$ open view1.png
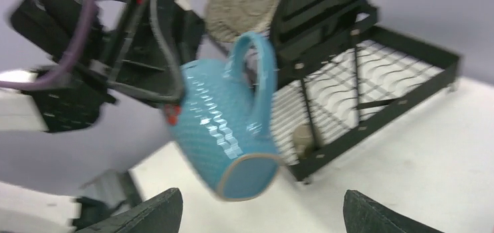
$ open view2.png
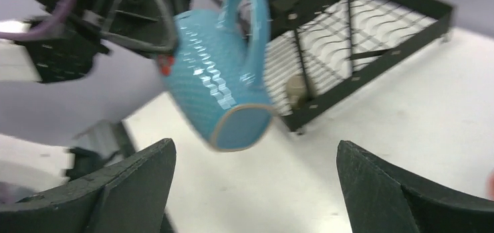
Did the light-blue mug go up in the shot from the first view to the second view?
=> yes
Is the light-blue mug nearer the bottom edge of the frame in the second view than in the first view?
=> no
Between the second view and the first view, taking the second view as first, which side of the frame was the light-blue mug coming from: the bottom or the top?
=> the top
